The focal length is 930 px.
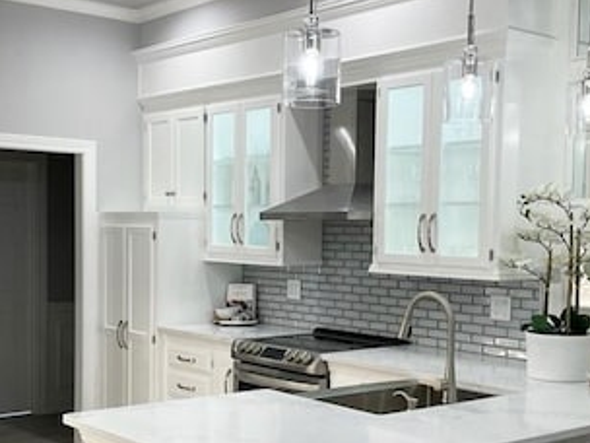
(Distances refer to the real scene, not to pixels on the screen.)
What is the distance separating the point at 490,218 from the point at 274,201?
61.1 inches

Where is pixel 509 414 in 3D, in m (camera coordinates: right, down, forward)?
(0.69, 0.63, 2.98)

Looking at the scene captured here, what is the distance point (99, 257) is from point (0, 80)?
1292 mm

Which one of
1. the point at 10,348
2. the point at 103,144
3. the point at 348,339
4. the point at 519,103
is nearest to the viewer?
the point at 519,103

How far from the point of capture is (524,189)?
4.26 meters

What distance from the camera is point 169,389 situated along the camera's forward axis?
5.63 m

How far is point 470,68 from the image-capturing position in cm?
321

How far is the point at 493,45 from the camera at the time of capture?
4.20m

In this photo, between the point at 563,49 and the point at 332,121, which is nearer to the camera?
the point at 563,49

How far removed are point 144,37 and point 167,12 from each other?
0.32 meters

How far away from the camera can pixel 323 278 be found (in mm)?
5619

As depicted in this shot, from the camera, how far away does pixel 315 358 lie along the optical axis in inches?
179

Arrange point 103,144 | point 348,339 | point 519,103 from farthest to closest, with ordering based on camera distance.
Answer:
point 103,144 → point 348,339 → point 519,103

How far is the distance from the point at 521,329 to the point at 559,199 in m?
0.78

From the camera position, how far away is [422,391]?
12.3ft

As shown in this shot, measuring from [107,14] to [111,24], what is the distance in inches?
2.8

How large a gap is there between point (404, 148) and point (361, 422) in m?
2.14

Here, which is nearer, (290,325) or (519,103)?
(519,103)

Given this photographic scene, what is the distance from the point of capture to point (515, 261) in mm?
4086

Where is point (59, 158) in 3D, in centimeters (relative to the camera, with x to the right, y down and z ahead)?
(-193, -51, 761)

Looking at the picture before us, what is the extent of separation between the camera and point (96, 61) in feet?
20.6

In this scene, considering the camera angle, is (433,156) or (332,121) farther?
(332,121)

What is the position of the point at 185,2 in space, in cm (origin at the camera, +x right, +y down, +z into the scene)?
(-70, -139, 604)
